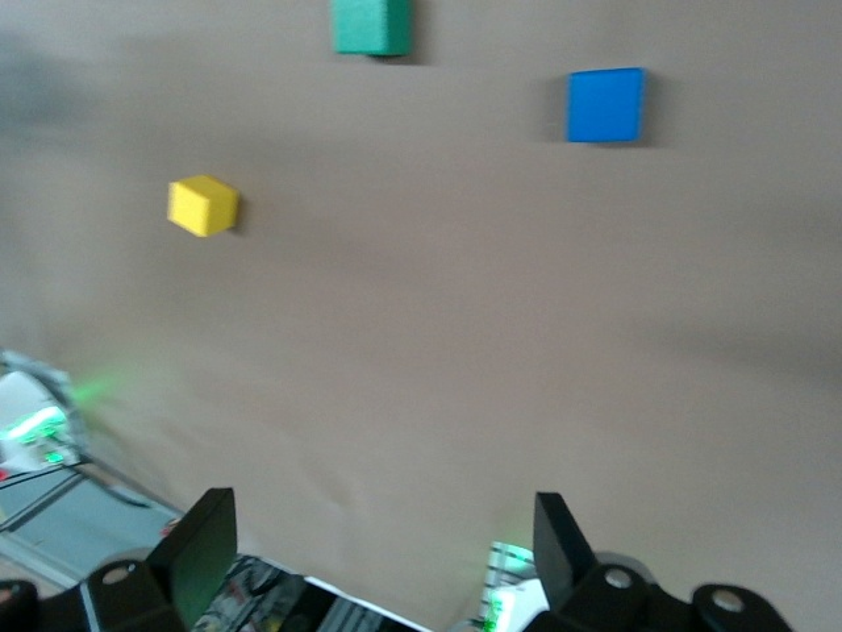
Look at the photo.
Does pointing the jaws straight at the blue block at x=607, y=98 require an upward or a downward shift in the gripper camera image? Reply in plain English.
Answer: Move the hand up.
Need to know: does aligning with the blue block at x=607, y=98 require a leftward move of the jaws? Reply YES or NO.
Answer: NO
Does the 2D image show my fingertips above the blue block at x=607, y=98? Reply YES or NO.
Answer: NO.
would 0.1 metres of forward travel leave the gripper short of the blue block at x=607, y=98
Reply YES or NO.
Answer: YES
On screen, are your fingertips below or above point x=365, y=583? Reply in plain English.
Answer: In the picture, the fingertips are above point x=365, y=583.
